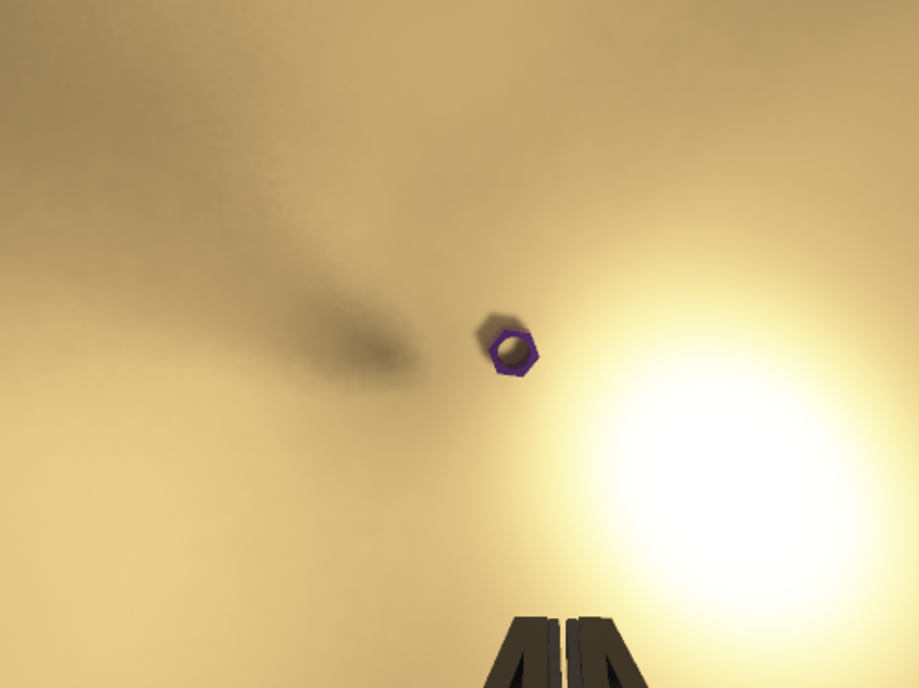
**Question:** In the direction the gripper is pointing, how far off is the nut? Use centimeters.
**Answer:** 5.7

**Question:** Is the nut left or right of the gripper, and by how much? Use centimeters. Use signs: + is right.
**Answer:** -0.8

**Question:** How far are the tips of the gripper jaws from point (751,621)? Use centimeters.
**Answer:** 8.8

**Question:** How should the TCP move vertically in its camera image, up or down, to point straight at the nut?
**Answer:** up

